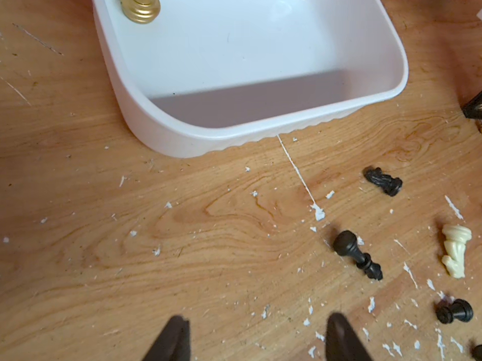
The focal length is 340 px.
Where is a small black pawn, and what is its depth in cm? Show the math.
Position in the image: (347, 243)
Opposite edges: (336, 236), (381, 270)
Apparent size = sqrt((381 - 336)**2 + (270 - 236)**2) = 56 px
Real size ~ 4.5 cm
Depth = focal length * real size / apparent size = 340 * 4.5 / 56 = 27.3 cm
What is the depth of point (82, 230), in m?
0.20
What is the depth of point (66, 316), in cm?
17.8
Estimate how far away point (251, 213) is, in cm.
24.7
